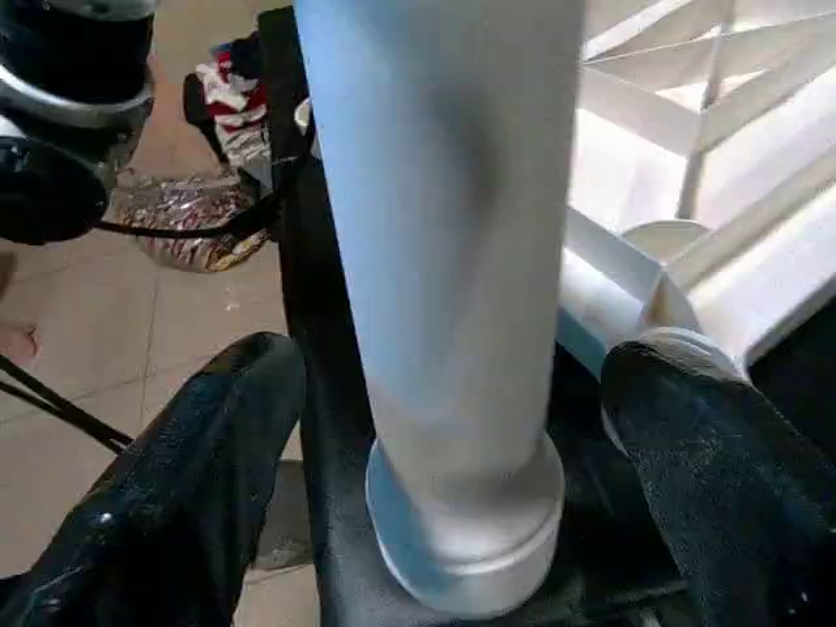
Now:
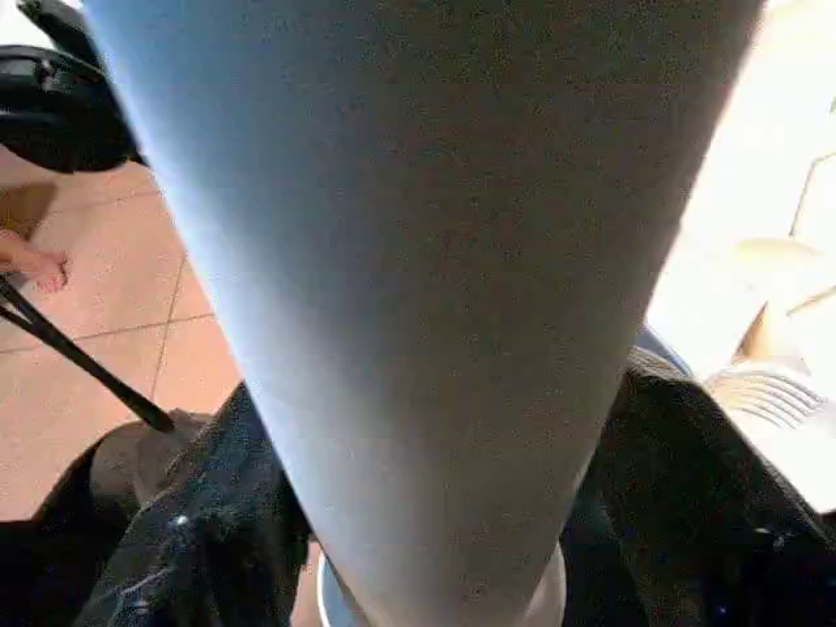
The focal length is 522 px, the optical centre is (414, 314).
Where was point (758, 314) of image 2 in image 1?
[658, 285]
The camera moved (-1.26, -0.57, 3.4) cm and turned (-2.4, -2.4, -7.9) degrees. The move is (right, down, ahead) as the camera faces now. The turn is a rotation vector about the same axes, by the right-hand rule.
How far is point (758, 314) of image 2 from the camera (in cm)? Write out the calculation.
Match in image 1: (658, 285)
Lens distortion: small
With the camera's turn undone = (658, 285) rotated by (2.4, 2.4, 7.9) degrees = (689, 298)
Shift in x = 689 − 758 = -69 px
Pixels from centre = 689 − 414 = 275 px
Depth = (focal length × move right − pixels from centre × move ahead) ÷ shift = (522 × (-1.26) − 275 × 3.4) ÷ (-69) = (-657.72 − 935) ÷ (-69) = -1592.72 ÷ (-69) = 23.1 cm
